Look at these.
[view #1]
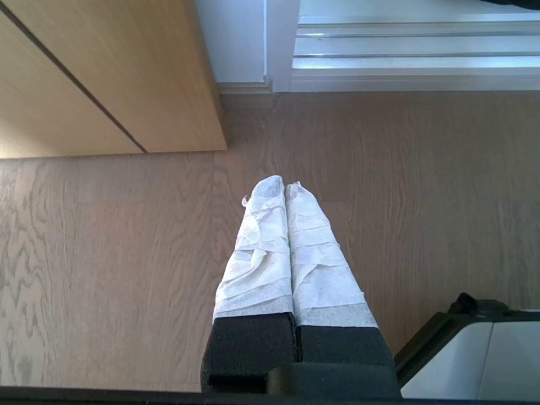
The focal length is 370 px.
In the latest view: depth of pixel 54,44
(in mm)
About 355 mm
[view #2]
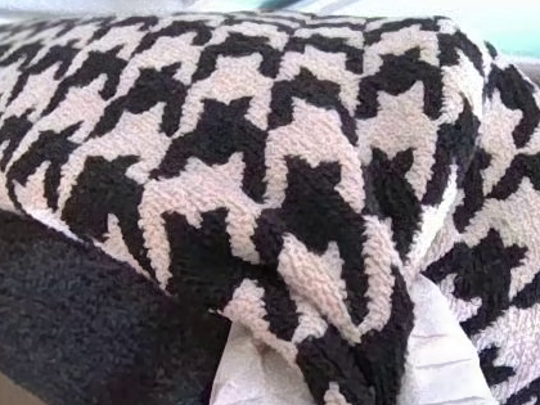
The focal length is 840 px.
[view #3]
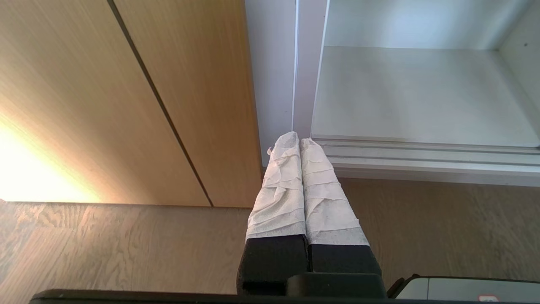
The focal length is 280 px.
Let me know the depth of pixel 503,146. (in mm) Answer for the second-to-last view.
About 140 mm
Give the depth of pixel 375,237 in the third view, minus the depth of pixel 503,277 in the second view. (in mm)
633 mm
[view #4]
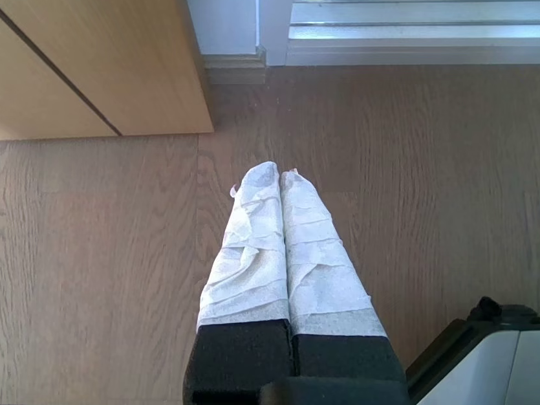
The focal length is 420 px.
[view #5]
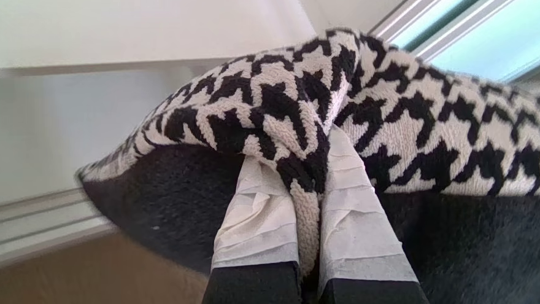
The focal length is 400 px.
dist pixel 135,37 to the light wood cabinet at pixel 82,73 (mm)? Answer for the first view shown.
About 100 mm
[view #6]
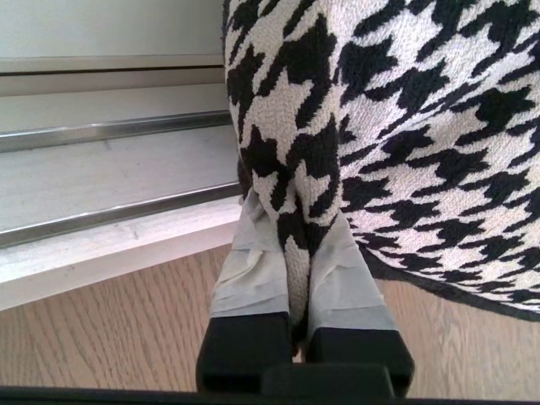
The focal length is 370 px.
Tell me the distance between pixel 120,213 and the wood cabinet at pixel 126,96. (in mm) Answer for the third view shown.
About 512 mm
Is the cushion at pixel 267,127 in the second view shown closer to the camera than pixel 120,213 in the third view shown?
Yes
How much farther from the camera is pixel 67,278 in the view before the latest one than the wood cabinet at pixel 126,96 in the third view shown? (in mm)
393 mm
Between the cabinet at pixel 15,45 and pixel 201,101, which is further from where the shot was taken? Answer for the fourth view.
Pixel 201,101
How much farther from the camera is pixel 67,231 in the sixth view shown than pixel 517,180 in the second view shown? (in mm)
35 mm
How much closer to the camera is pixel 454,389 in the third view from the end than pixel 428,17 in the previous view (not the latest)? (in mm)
174 mm
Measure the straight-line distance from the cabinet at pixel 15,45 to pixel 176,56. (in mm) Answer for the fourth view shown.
About 159 mm
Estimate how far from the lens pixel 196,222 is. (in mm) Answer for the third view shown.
About 803 mm
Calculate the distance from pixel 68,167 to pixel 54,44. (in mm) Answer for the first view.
About 387 mm
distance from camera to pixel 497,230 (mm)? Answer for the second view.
About 136 mm
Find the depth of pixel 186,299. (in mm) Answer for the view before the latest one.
About 961 mm
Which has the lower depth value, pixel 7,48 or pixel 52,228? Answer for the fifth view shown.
Pixel 7,48
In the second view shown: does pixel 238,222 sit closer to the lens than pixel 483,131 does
Yes
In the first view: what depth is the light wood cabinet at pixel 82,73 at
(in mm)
About 406 mm
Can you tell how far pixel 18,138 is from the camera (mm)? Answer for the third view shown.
About 559 mm
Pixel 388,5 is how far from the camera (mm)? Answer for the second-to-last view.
About 680 mm
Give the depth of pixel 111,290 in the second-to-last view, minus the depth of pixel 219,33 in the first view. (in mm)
348 mm
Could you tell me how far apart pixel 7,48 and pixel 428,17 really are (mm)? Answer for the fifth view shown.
About 581 mm
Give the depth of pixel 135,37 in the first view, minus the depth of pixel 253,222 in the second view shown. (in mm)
235 mm
